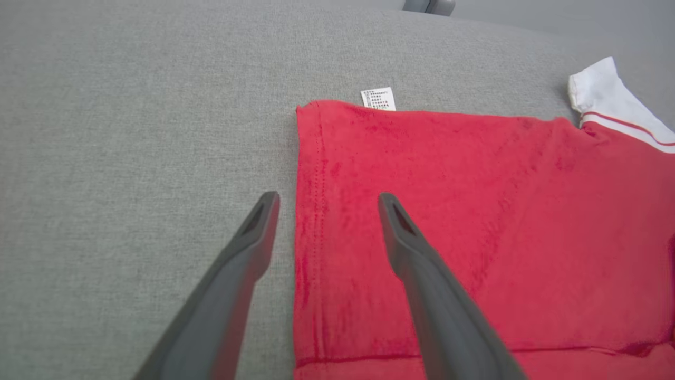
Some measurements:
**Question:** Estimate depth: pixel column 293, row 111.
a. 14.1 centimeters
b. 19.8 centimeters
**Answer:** b

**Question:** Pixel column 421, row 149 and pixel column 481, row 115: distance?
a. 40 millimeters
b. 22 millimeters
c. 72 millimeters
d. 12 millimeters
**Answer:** c

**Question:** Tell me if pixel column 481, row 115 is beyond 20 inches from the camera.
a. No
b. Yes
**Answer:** a

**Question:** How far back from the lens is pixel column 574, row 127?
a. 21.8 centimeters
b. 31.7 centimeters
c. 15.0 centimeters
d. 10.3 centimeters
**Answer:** a

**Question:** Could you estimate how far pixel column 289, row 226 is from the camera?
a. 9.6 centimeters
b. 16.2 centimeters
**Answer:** b

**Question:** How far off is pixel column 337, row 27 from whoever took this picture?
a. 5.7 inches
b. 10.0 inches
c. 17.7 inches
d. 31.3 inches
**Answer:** b

